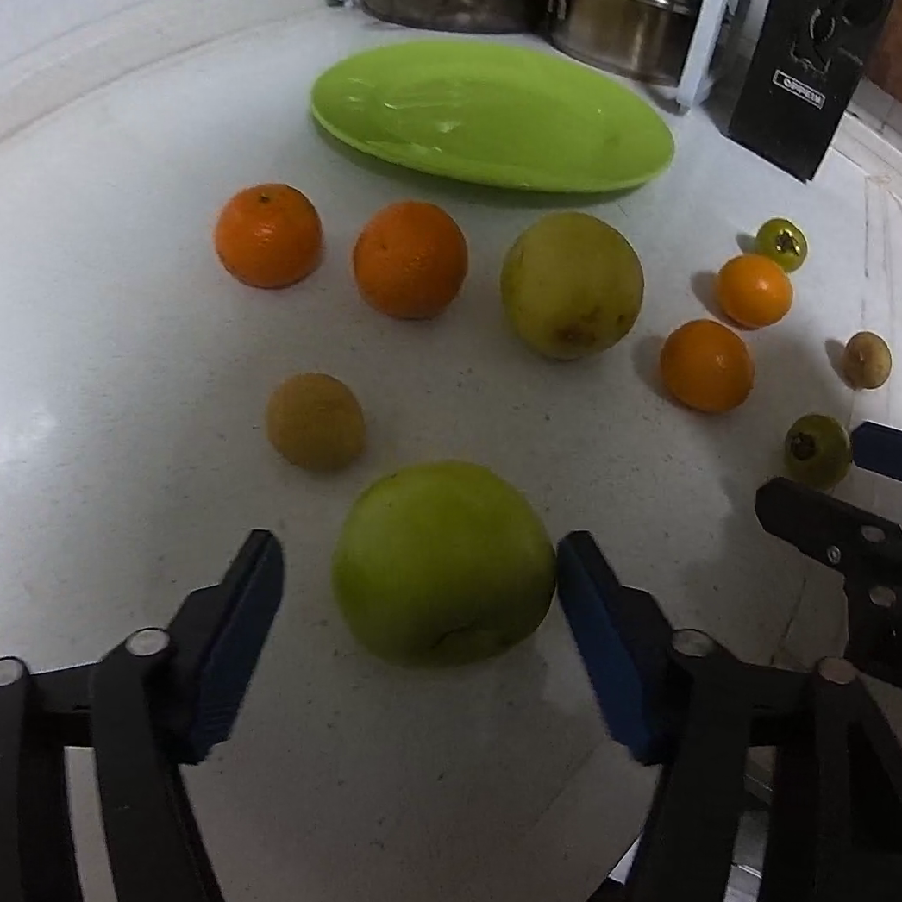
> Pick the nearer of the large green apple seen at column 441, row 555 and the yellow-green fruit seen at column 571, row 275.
large green apple
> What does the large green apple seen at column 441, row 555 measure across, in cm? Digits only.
4.7
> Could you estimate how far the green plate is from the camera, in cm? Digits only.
29.3
